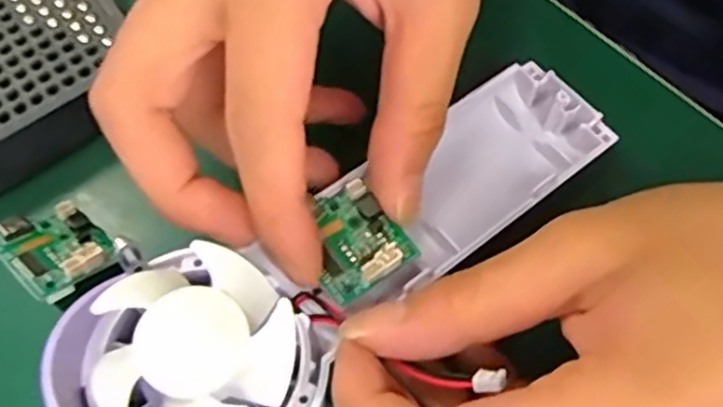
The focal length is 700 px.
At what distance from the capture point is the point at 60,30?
0.24 meters

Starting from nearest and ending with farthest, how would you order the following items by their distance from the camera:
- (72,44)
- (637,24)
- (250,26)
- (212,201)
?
(250,26), (212,201), (72,44), (637,24)

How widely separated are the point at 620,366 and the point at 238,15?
11.6 centimetres

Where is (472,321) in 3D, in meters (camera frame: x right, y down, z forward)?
(0.027, 0.029, 0.169)

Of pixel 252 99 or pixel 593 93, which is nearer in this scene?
pixel 252 99

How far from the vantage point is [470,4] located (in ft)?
0.62

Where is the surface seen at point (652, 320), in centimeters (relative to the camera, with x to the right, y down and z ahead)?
(6.1, 2.5, 14.3)

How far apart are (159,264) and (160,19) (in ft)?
0.21

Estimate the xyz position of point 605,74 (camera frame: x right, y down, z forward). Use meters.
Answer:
(0.123, -0.065, 0.349)

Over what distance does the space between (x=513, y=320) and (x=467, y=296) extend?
0.01 metres

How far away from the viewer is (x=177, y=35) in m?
0.17

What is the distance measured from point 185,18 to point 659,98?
0.25m

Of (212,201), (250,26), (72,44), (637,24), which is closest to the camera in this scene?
(250,26)

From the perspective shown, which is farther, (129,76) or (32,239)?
(32,239)

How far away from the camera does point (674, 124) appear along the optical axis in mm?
334

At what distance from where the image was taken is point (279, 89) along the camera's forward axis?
0.17 metres

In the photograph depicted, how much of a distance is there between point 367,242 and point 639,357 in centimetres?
8.2

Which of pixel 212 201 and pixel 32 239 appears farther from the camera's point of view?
pixel 32 239

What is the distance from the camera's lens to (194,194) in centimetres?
18.2

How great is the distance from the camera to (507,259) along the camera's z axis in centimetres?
17.4

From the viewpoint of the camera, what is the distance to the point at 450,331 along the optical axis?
169 millimetres

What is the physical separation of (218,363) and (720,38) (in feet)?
0.88

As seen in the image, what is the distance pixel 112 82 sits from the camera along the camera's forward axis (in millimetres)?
173
